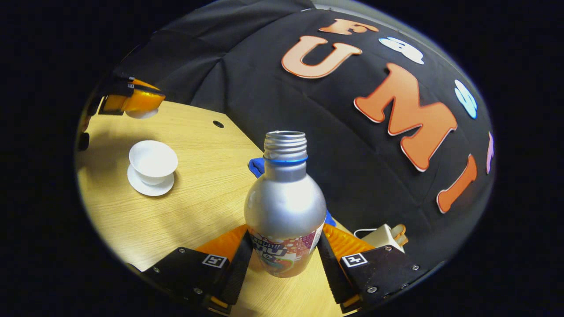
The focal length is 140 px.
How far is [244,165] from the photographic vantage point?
428mm

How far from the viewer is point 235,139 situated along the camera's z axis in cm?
53.4

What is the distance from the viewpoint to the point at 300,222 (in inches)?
3.24

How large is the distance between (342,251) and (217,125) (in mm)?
624

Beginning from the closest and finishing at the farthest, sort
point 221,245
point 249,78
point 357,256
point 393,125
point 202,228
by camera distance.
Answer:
1. point 357,256
2. point 221,245
3. point 202,228
4. point 393,125
5. point 249,78

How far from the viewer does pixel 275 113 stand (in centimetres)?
51.6

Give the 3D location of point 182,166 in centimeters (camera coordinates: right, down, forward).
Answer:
(-22.6, 1.1, 25.6)

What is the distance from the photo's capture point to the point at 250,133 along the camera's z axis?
1.977 ft

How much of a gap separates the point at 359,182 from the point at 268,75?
0.593 m

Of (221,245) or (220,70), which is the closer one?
(221,245)

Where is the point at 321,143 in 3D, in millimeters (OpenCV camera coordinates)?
(126, -70, 452)

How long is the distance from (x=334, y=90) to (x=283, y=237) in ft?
1.569

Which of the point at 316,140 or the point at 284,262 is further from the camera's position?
the point at 316,140

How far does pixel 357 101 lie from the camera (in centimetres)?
35.8

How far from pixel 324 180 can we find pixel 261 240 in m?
0.417

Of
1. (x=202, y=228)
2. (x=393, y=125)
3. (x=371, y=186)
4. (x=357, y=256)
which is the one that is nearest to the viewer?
(x=357, y=256)

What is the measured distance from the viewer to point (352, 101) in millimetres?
367

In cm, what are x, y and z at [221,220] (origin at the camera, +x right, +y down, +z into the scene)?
(-11.2, 12.1, 21.9)

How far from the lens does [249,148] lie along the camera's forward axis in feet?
1.781

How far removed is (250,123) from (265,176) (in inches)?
21.64

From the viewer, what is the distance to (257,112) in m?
0.556

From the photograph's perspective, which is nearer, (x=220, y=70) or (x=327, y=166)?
(x=327, y=166)
